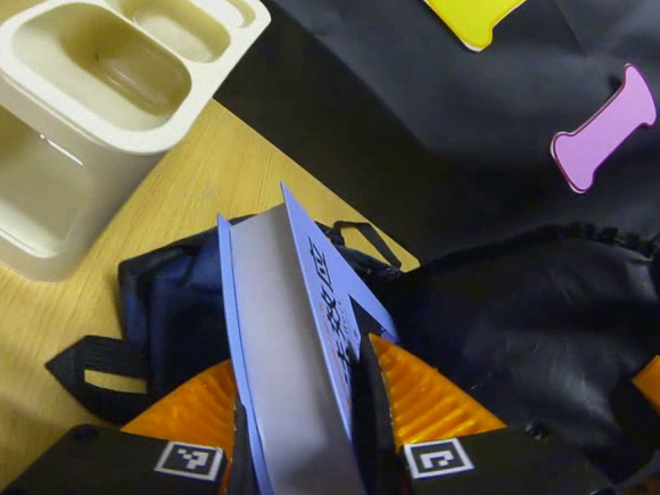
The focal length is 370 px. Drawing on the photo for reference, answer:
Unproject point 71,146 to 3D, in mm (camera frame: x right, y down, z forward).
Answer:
(-95, -39, 102)

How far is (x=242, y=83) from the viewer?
43.8 centimetres

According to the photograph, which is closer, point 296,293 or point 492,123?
point 296,293

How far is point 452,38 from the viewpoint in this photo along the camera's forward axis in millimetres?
410

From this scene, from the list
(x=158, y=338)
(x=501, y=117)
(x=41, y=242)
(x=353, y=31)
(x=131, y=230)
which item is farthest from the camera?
(x=501, y=117)

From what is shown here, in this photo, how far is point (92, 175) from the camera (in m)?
0.117

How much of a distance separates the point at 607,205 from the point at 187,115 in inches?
28.12

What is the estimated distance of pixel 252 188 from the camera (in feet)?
1.376

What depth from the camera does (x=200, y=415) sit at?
9.0 cm

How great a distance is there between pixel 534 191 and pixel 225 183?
1.668 feet

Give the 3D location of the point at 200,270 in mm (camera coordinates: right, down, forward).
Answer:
(-83, 18, 221)

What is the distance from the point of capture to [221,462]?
6.5 centimetres

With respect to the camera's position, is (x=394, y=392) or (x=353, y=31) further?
(x=353, y=31)

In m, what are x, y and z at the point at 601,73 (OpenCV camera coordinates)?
(0.485, -0.321, 0.422)

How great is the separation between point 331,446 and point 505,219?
613 millimetres

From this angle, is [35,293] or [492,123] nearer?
[35,293]

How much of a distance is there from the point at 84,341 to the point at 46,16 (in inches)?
7.58

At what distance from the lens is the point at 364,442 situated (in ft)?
0.299

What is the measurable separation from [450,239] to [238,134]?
0.431m

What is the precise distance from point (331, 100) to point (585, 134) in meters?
0.448

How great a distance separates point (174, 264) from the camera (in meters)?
0.215

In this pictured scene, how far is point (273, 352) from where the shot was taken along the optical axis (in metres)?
0.112

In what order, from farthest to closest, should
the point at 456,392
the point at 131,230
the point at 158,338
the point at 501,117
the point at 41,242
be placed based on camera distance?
the point at 501,117, the point at 131,230, the point at 158,338, the point at 41,242, the point at 456,392
